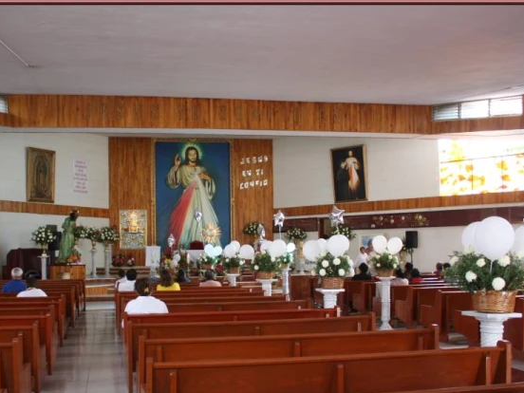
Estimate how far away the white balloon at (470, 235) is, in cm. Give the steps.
Edges: (472, 222), (466, 249)
True span ≈ 23.8 cm
Span in pixels = √((472 - 466)² + (249 - 222)²) = 28 px
Focal length ≈ 570 px
Distance from the camera = focal length · true span / span in pixels = 570 · 23.8 / 28 = 484.5 cm
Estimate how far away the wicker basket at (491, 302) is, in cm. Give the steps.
Edges: (471, 301), (515, 302)
True span ≈ 33.9 cm
Span in pixels = √((515 - 471)² + (302 - 301)²) = 44 px
Distance from the camera = focal length · true span / span in pixels = 570 · 33.9 / 44 = 439.2 cm
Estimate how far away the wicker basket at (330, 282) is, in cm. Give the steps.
Edges: (320, 282), (344, 282)
True span ≈ 30.7 cm
Span in pixels = 344 - 320 = 24 px
Distance from the camera = focal length · true span / span in pixels = 570 · 30.7 / 24 = 729.1 cm
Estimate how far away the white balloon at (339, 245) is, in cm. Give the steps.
Edges: (327, 245), (349, 245)
True span ≈ 29.5 cm
Span in pixels = 349 - 327 = 22 px
Distance from the camera = focal length · true span / span in pixels = 570 · 29.5 / 22 = 764.3 cm
